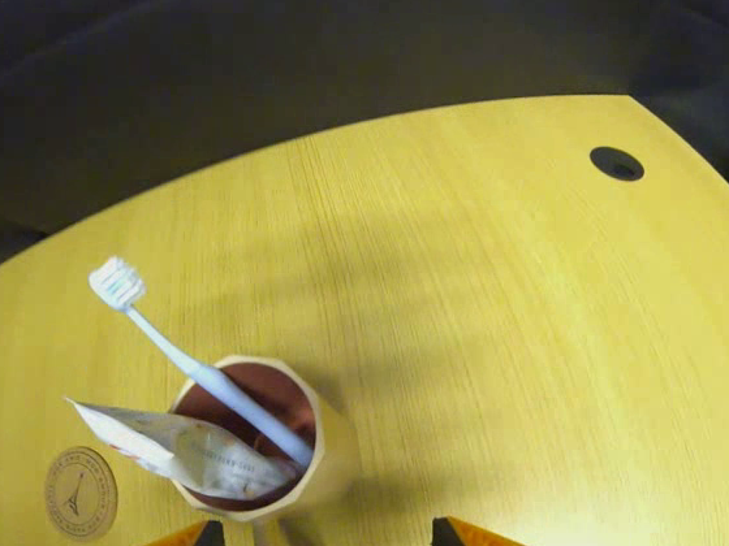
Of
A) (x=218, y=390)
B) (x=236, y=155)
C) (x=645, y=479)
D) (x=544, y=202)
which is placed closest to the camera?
(x=218, y=390)

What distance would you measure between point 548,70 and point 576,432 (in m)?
0.415

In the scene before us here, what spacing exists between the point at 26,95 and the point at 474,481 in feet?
1.476

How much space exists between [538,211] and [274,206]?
0.775 ft

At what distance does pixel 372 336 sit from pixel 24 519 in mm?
367

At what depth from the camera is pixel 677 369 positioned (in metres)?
0.234

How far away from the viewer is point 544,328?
0.271 metres

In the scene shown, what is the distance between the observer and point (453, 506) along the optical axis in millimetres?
206

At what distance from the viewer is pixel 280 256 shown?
0.343 m

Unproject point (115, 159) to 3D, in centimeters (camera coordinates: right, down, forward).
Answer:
(-23.4, -13.9, 34.4)

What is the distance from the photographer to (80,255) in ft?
1.302

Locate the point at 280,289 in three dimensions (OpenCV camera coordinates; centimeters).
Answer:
(-6.5, 1.4, 32.2)

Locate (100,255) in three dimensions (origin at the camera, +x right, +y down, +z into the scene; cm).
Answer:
(-28.0, -3.4, 38.9)

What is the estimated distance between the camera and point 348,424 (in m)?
0.232

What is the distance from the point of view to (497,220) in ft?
1.101

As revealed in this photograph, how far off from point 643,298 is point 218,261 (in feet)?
1.161

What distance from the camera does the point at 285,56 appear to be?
0.299 metres

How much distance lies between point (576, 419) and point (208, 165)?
1.428ft

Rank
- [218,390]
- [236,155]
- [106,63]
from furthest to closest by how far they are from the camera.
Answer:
[236,155]
[106,63]
[218,390]

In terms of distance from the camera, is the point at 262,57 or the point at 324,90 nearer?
the point at 262,57

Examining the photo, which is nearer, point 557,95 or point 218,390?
point 218,390

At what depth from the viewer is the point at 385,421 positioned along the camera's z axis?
0.809ft

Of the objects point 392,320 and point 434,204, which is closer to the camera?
point 392,320
